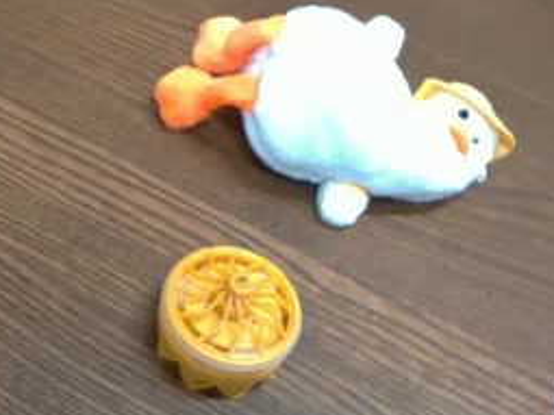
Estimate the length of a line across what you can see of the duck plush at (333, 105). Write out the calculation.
Physical size ≈ 15.1 cm
Opposite edges: (202, 26), (467, 185)
Size in pixels = √((467 − 202)² + (185 − 26)²) = 309 px
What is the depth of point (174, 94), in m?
0.341
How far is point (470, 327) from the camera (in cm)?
30.5
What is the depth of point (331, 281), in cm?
30.4
